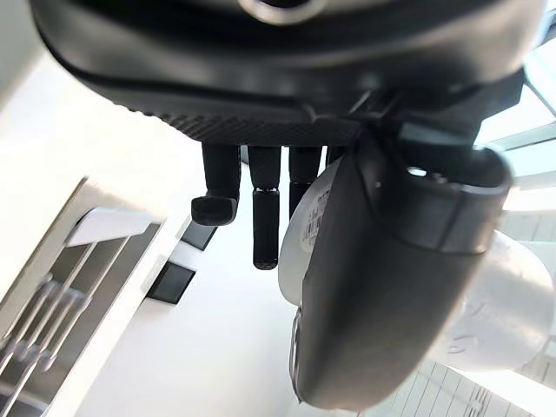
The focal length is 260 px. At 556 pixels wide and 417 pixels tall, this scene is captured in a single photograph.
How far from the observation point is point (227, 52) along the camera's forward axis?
0.040 meters

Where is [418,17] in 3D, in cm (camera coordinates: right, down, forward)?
(1.8, -2.8, 3.6)

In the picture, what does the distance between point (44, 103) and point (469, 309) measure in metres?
0.184

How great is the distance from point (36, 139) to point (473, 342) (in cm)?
19.7

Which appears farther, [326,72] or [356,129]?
[356,129]

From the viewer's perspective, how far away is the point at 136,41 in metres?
0.039

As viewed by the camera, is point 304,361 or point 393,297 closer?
point 393,297

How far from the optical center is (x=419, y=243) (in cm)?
4.7

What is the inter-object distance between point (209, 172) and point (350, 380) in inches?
4.41

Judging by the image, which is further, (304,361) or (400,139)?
(304,361)

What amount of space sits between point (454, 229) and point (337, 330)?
3.5 centimetres

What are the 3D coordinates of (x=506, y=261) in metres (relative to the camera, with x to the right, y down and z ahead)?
(0.085, 0.016, 0.102)

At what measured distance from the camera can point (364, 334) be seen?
0.198 feet

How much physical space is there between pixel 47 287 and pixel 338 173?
45.1cm

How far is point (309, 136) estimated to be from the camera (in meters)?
0.077

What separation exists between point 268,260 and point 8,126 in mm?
125

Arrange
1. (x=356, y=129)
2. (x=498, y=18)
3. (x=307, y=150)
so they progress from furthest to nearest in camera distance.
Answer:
(x=307, y=150) > (x=356, y=129) > (x=498, y=18)

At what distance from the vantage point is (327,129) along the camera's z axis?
0.234ft

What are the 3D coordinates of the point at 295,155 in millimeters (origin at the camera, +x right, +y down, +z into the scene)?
(3, -36, 139)

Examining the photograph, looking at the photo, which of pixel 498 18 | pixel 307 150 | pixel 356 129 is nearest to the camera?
pixel 498 18

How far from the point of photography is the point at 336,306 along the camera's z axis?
6.1cm

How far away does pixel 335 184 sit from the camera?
62 millimetres

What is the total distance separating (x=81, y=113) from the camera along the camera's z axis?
4.86 inches
